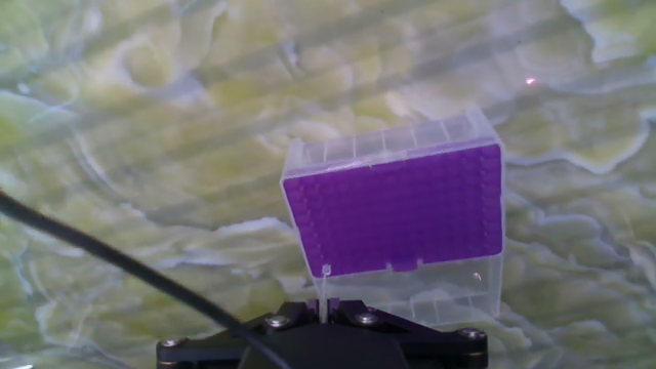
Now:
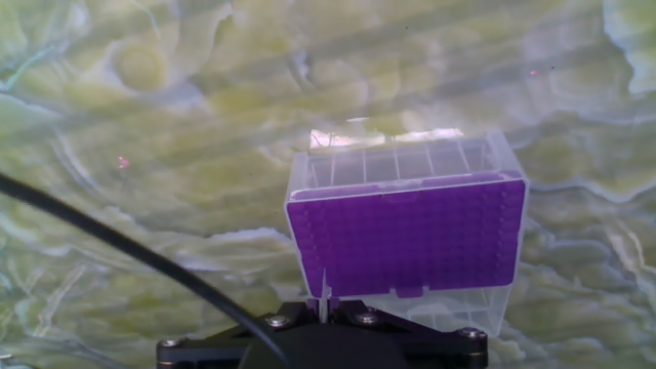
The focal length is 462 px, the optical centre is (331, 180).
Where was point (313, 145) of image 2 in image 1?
[307, 131]
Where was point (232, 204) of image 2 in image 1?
[235, 194]
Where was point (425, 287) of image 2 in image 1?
[419, 261]
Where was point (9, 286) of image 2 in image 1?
[30, 291]
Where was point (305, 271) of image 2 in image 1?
[306, 251]
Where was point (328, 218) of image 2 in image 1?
[322, 192]
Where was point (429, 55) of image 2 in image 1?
[406, 38]
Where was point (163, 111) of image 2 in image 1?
[169, 105]
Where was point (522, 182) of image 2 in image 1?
[497, 146]
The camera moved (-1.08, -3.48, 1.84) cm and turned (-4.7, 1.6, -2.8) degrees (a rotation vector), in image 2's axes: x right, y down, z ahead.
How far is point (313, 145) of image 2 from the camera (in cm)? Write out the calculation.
In image 1: (307, 131)
Lens distortion: small
With the camera's turn undone = (307, 131) rotated by (4.7, -1.6, 2.8) degrees = (297, 91)
Parallax in y = 91 - 145 = -54 px
Pixels from centre = 91 - 180 = -89 px
Depth = (focal length × move down - pixels from centre × move ahead) / parallax = (462 × (-3.48) - (-89) × 1.84) / (-54) = (-1607.76 - (-163.76)) / (-54) = -1444 / (-54) = 26.7 cm
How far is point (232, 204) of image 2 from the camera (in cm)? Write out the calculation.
In image 1: (235, 194)
Lens distortion: small
With the camera's turn undone = (235, 194) rotated by (4.7, -1.6, 2.8) degrees = (222, 151)
Parallax in y = 151 - 204 = -53 px
Pixels from centre = 151 - 180 = -29 px
Depth = (focal length × move down - pixels from centre × move ahead) / parallax = (462 × (-3.48) - (-29) × 1.84) / (-53) = (-1607.76 - (-53.36)) / (-53) = -1554.4 / (-53) = 29.3 cm
